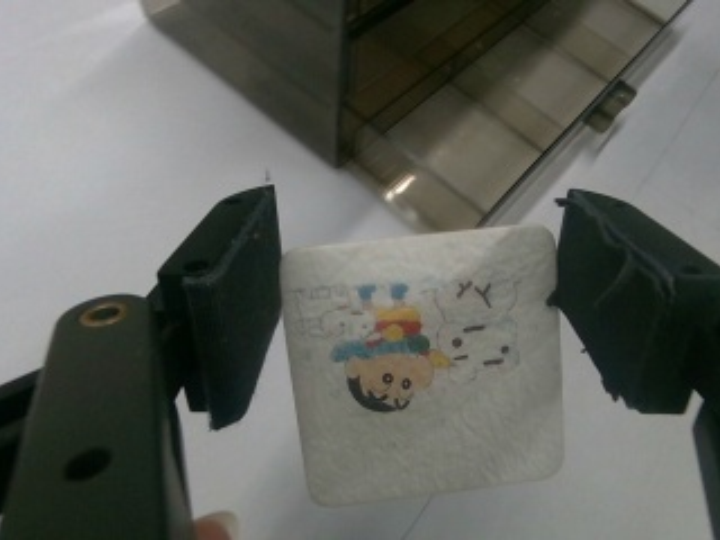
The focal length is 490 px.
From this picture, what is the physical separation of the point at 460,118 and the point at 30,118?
191 mm

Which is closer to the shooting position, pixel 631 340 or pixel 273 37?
pixel 631 340

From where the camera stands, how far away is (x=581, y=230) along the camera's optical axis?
0.093m

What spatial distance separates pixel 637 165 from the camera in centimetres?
23.6

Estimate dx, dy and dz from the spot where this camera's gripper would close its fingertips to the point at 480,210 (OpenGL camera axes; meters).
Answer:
(0.043, 0.022, -0.106)

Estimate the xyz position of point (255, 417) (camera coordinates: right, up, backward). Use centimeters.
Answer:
(-3.5, -5.0, -16.8)

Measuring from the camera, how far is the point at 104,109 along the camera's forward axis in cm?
22.2

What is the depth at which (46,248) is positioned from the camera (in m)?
0.190

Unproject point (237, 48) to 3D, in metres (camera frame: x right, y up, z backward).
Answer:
(-0.052, 0.094, -0.210)

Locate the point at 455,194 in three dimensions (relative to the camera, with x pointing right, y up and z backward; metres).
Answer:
(0.043, 0.034, -0.216)

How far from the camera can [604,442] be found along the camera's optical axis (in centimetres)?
17.2

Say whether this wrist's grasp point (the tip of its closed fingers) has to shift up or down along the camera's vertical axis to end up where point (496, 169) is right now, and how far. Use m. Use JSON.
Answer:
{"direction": "up", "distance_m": 0.042}

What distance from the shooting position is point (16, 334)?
0.574ft

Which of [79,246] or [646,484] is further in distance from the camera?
[79,246]

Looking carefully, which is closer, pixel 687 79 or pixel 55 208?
pixel 55 208

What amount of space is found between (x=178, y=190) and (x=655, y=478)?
0.214m

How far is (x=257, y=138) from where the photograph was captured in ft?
0.728

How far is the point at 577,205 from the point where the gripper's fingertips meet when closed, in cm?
3.6

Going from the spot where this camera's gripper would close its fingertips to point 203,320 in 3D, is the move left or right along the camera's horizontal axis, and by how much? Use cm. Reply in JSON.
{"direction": "left", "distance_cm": 3.4}

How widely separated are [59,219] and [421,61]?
0.164 metres

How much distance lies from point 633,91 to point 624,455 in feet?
0.571

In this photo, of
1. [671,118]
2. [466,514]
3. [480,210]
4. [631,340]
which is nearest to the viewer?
[631,340]

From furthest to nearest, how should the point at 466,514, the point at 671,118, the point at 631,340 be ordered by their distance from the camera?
the point at 671,118, the point at 466,514, the point at 631,340

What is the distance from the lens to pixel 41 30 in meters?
0.242

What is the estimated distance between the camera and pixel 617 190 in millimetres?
228

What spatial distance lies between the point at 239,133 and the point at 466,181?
0.104m
